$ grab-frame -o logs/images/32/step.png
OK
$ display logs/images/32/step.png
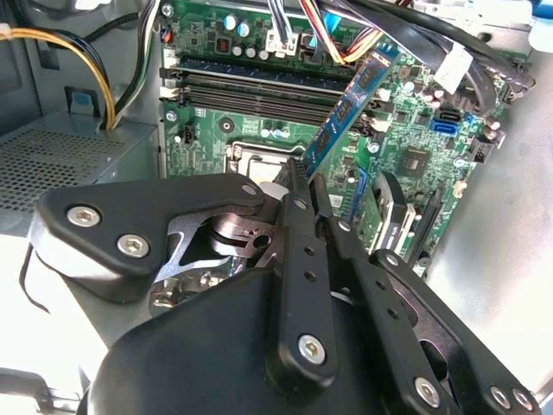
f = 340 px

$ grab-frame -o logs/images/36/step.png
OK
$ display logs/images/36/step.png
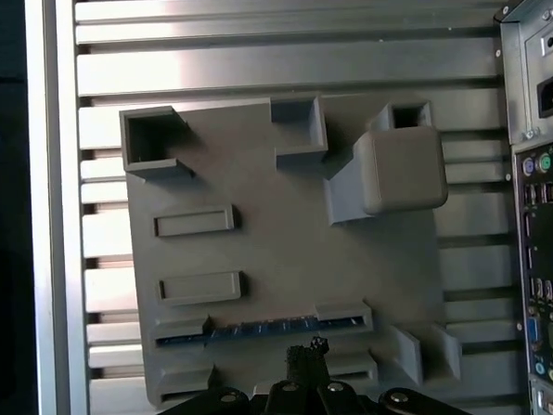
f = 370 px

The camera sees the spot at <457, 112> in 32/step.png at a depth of 24 cm.
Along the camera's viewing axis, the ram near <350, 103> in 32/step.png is 16 cm out.
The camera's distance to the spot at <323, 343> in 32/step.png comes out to 7 cm.
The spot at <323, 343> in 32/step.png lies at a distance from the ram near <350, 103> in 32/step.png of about 12 cm.
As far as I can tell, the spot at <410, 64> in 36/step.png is 28 cm from the camera.
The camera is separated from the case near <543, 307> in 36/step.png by 23 cm.
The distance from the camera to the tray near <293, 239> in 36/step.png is 26 cm.
